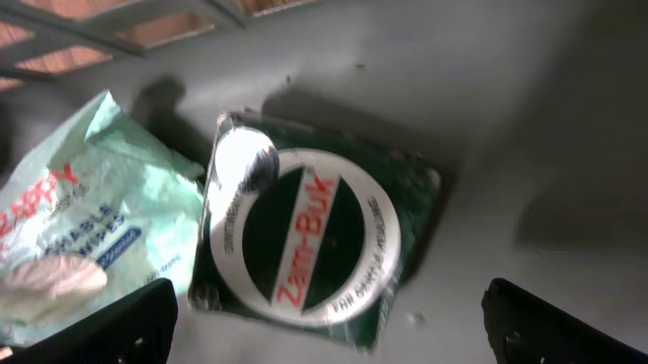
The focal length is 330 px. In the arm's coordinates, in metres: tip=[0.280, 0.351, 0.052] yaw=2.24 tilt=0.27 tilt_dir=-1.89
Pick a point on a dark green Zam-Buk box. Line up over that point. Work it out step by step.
Dark green Zam-Buk box: pixel (319, 232)
Where the gripper would land: (325, 289)
Offset right in the image ≈ -0.002 m
Offset up in the image ≈ 0.018 m
Image right, in the arm's axes = (cos(yaw), sin(yaw)) = (cos(2.24), sin(2.24)) = (-0.620, 0.784)
Image up, in the arm's axes = (-sin(yaw), cos(yaw)) = (-0.784, -0.620)
Move = offset right × image right + offset up × image up = -0.002 × (-0.620, 0.784) + 0.018 × (-0.784, -0.620) = (-0.013, -0.013) m
New position = tip + move = (0.280, 0.351) + (-0.013, -0.013) = (0.267, 0.338) m
Length of the move = √((-0.013)² + (-0.013)²) = 0.018 m
Lined up to begin with (within 0.02 m)? 0.018 < 0.02, so yes
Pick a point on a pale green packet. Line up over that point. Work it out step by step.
Pale green packet: pixel (86, 243)
Where the gripper would land: (325, 289)
Offset right in the image ≈ -0.077 m
Offset up in the image ≈ 0.010 m
Image right, in the arm's axes = (cos(yaw), sin(yaw)) = (cos(2.24), sin(2.24)) = (-0.620, 0.784)
Image up, in the arm's axes = (-sin(yaw), cos(yaw)) = (-0.784, -0.620)
Move = offset right × image right + offset up × image up = -0.077 × (-0.620, 0.784) + 0.010 × (-0.784, -0.620) = (0.040, -0.067) m
New position = tip + move = (0.280, 0.351) + (0.040, -0.067) = (0.320, 0.284) m
Length of the move = √(0.040² + (-0.067)²) = 0.078 m
Lined up to begin with (within 0.02 m)? 0.078 ≥ 0.02, so no
